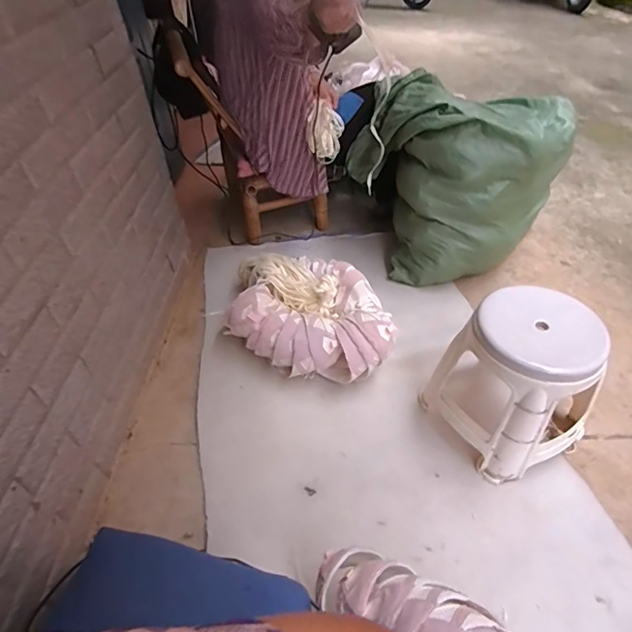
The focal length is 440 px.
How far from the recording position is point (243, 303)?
3.633 feet

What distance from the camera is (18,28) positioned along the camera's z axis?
0.713 m

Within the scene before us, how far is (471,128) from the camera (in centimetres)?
110.7

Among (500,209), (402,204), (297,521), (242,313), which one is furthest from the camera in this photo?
(402,204)

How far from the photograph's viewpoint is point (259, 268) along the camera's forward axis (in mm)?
1243

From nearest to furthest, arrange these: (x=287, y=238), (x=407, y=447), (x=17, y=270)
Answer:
(x=17, y=270), (x=407, y=447), (x=287, y=238)

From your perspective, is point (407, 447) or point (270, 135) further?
point (270, 135)

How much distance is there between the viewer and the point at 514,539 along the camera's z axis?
0.877 m

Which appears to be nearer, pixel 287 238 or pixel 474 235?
pixel 474 235

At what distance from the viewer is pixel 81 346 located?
0.851 metres

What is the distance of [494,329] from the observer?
34.75 inches

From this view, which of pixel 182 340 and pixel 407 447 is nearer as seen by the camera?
pixel 407 447

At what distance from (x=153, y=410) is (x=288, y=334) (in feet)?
1.251

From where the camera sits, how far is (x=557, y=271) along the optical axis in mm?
1491

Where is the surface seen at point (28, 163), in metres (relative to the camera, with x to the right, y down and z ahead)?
(-0.454, -0.241, 0.724)

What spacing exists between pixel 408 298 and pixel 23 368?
101.9 centimetres

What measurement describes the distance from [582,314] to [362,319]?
46.1 centimetres

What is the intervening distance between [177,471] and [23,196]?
611 millimetres

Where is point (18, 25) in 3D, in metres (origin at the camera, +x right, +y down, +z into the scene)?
(-0.457, -0.445, 0.712)

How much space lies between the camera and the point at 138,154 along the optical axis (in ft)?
3.641

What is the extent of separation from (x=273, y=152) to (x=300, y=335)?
0.614 metres

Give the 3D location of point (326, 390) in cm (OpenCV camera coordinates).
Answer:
(2.7, 19.2, 113.0)

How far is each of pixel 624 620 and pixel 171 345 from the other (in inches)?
45.61
